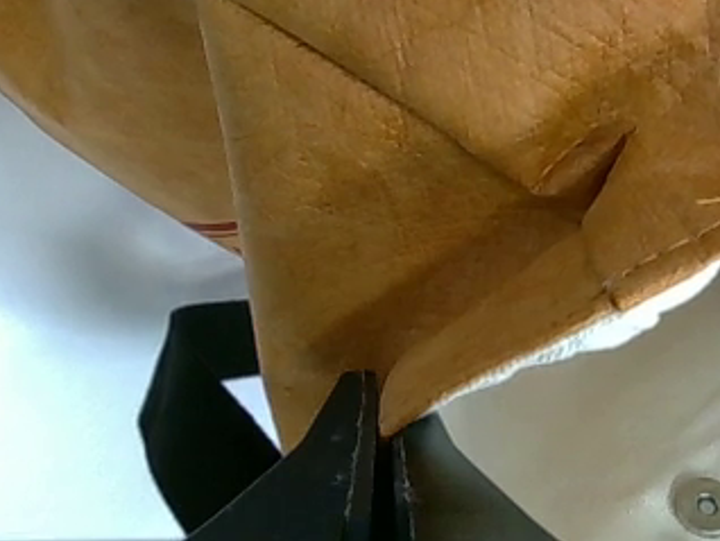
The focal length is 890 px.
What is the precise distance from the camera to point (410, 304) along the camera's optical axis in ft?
0.443

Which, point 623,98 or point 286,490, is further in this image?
point 623,98

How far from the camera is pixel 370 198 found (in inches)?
5.23

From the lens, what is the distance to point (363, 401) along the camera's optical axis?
0.414ft

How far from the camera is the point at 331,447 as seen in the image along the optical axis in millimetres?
108

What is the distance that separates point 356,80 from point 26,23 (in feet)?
0.340

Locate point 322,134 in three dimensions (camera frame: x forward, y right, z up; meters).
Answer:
(0.131, -0.005, 0.020)

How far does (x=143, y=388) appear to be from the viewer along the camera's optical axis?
0.358 metres

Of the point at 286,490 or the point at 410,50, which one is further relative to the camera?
the point at 410,50

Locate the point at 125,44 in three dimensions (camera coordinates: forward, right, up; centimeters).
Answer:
(17.7, -4.7, 4.5)

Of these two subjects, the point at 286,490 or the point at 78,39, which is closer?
the point at 286,490

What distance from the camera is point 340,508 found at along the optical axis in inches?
3.49

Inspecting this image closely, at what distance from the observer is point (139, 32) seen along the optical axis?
17.2 cm

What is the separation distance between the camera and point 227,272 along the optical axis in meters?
0.372

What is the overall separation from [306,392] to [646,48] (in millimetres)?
73

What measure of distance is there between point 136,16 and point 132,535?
0.266m

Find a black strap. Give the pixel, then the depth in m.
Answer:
[193, 415], 0.233 m

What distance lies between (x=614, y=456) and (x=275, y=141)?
171 millimetres
